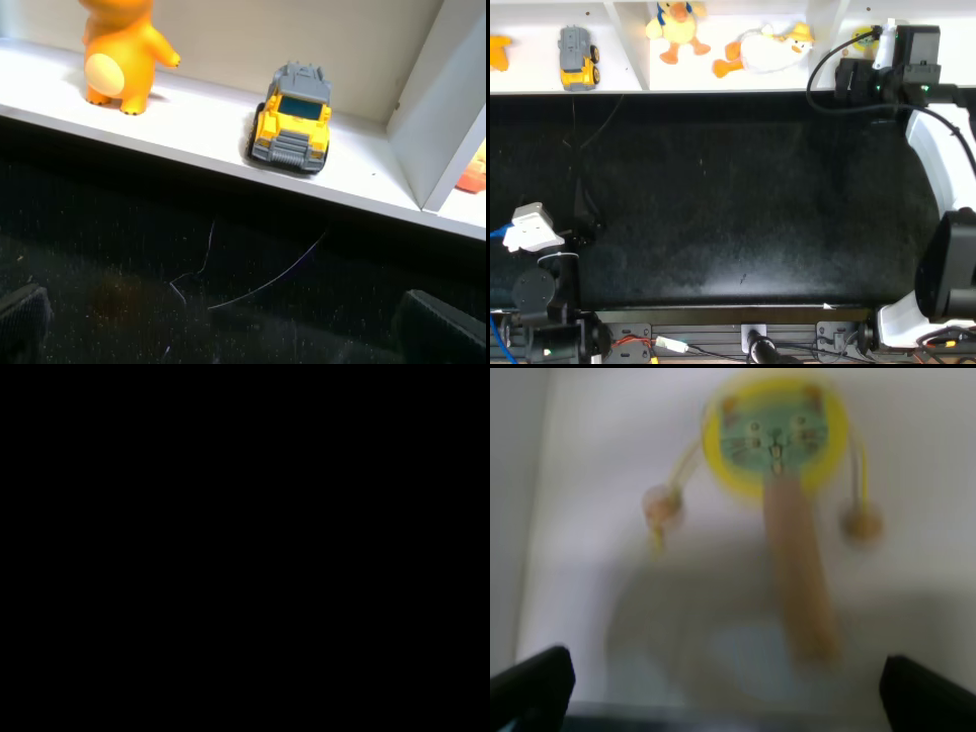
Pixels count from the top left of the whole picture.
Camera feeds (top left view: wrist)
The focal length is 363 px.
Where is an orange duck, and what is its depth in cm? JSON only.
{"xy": [119, 51], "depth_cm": 30.9}
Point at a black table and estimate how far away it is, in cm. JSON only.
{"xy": [75, 246], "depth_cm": 32.2}
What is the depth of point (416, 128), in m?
0.340
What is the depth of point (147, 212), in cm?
37.7
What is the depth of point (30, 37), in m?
0.499
